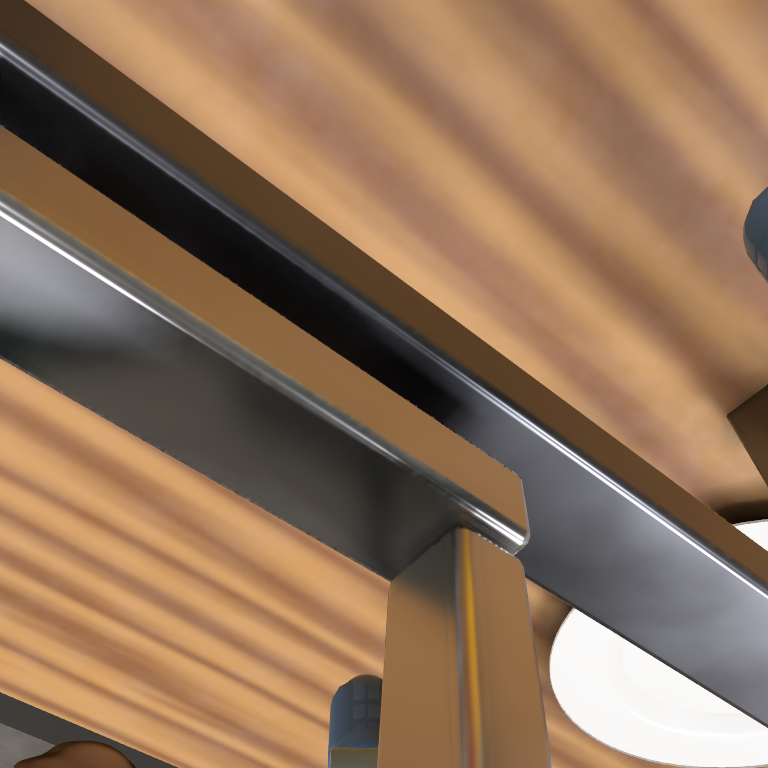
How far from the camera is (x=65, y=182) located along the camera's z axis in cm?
7.9

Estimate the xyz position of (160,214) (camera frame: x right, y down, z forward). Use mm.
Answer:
(-30, -23, 95)

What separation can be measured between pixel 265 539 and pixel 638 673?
11.03 inches

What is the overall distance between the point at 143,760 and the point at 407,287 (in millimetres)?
1777

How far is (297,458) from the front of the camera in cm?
8.7

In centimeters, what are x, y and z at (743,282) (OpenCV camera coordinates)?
(17.2, -4.9, 33.5)

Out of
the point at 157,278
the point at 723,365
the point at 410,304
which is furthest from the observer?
the point at 723,365

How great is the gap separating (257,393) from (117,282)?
0.02 m

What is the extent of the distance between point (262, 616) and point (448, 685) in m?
0.45

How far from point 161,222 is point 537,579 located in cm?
8.9

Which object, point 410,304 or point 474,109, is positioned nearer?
point 410,304

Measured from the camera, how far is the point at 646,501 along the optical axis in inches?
4.68

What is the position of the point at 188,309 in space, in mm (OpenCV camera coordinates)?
(-22, -8, 78)

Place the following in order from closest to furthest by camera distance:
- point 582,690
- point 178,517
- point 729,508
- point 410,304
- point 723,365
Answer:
point 410,304
point 723,365
point 729,508
point 178,517
point 582,690

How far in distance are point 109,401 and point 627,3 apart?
275mm

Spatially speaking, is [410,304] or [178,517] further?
[178,517]

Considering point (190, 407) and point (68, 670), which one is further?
point (68, 670)

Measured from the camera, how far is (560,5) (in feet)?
0.91

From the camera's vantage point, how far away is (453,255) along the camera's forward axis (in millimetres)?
336

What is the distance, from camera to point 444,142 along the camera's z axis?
30.7cm

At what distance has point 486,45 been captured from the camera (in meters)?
0.28

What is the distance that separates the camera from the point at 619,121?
11.76 inches

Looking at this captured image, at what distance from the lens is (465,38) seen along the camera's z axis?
0.933 feet
